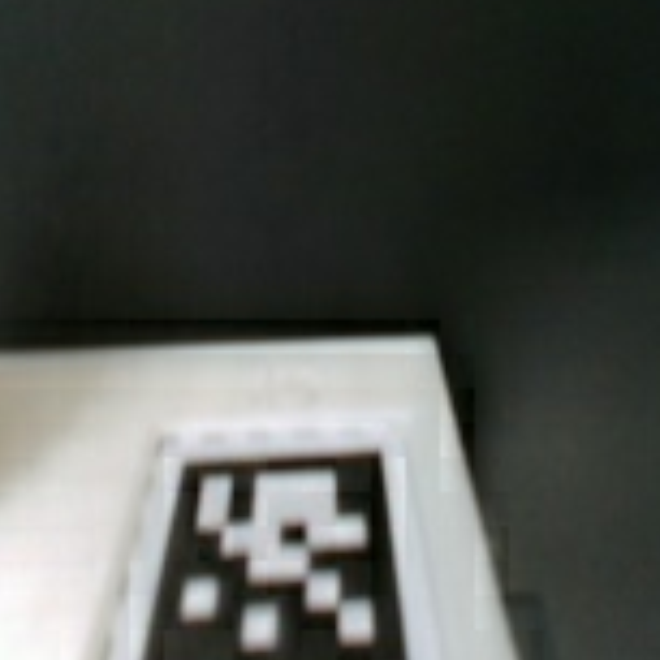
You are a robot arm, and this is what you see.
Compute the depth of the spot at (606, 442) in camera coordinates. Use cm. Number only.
9.2
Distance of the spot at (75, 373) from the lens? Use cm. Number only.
8.2
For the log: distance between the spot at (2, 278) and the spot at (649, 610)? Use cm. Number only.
9.1
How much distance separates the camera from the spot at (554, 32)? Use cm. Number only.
8.1
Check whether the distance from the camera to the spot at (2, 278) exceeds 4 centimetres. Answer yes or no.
Yes
